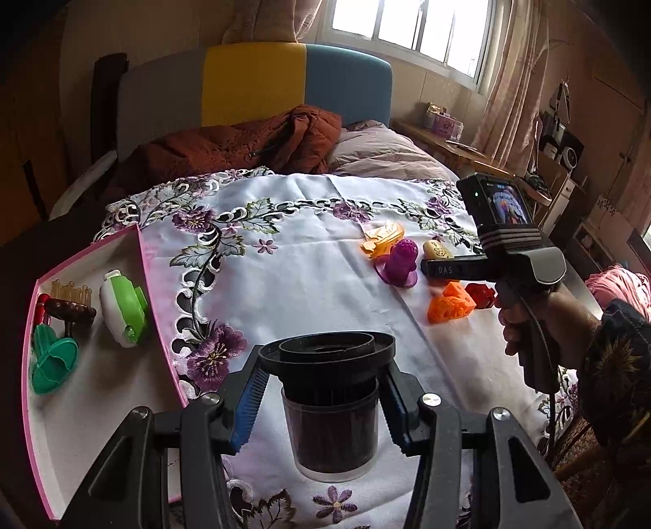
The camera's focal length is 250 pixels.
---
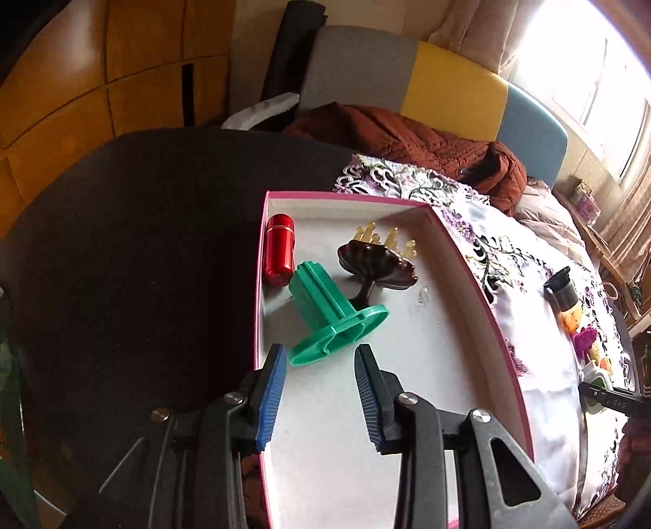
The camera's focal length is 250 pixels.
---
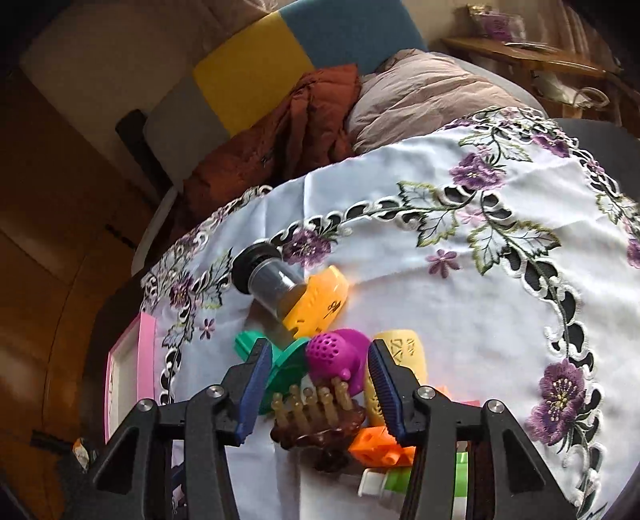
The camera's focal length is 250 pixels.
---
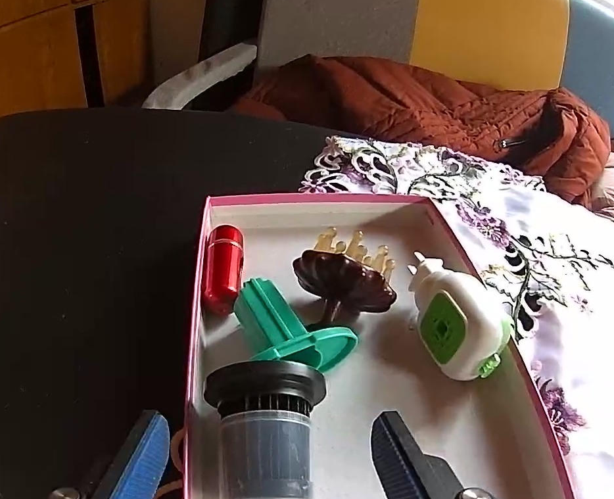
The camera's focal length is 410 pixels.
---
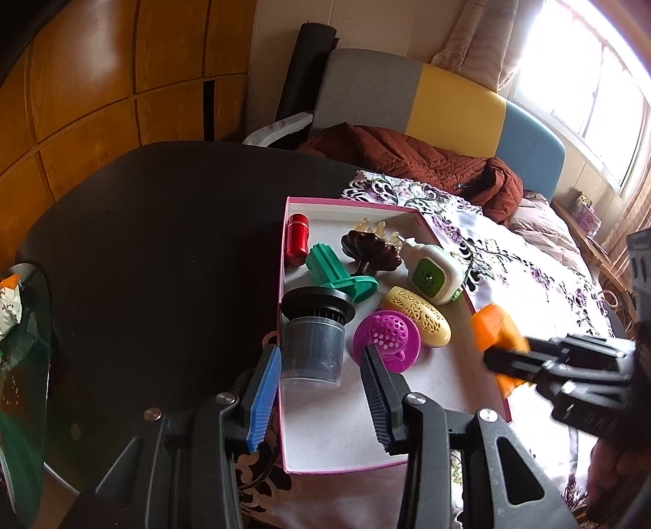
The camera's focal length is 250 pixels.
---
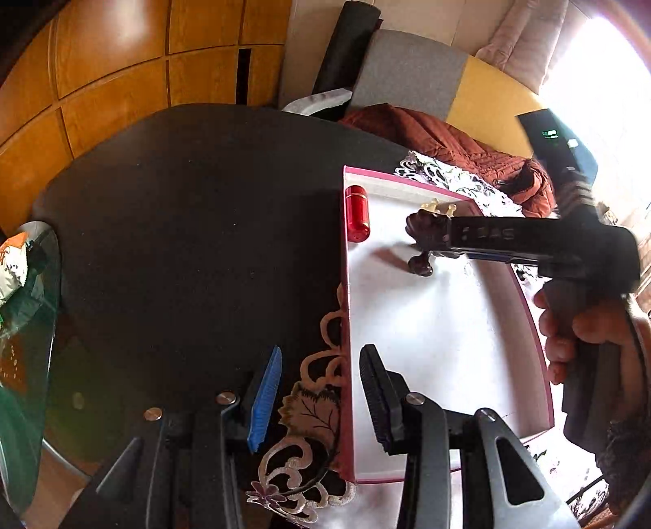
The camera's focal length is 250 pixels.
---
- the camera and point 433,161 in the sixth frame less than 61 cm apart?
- yes
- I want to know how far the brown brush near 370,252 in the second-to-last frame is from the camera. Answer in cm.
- roughly 23.4 cm
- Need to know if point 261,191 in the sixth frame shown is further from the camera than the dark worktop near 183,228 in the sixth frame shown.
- yes
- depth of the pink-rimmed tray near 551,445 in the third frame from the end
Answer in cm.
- roughly 17.3 cm
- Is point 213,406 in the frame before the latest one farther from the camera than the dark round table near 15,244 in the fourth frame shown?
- no
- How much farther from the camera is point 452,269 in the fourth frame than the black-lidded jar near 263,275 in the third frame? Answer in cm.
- 8.2 cm
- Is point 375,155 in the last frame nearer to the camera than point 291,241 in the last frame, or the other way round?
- point 291,241 in the last frame
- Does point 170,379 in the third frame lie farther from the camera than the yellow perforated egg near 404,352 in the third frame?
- yes
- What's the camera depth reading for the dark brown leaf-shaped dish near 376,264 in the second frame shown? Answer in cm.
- roughly 16.8 cm
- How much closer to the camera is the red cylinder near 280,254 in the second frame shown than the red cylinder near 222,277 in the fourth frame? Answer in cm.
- 5.7 cm
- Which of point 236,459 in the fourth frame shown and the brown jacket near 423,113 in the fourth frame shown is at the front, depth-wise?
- point 236,459 in the fourth frame shown
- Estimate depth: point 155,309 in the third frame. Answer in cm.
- roughly 37.6 cm
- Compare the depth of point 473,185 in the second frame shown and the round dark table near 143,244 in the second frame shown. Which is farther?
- point 473,185 in the second frame shown
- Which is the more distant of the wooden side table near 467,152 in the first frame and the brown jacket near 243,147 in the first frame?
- the wooden side table
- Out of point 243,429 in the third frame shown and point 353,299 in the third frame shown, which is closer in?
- point 243,429 in the third frame shown
